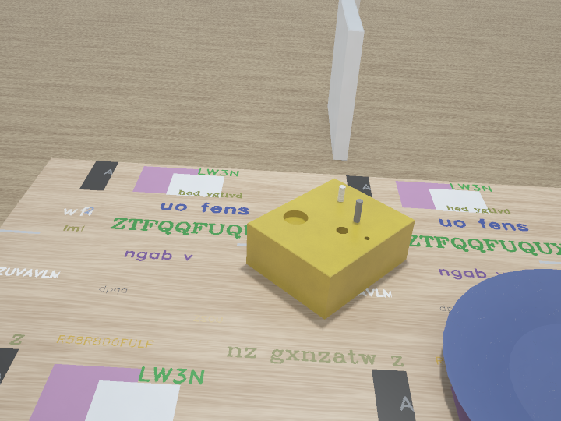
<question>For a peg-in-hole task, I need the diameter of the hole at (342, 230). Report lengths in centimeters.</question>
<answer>1.0</answer>
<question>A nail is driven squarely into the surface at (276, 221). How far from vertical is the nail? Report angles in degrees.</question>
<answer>0</answer>
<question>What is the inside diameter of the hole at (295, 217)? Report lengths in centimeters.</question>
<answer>2.1</answer>
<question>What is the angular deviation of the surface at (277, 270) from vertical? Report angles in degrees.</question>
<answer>0</answer>
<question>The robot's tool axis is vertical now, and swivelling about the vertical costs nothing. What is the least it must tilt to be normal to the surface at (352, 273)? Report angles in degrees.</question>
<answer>90</answer>
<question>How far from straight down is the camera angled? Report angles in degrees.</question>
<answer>56</answer>
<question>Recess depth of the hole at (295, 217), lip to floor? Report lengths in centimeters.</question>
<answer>0.6</answer>
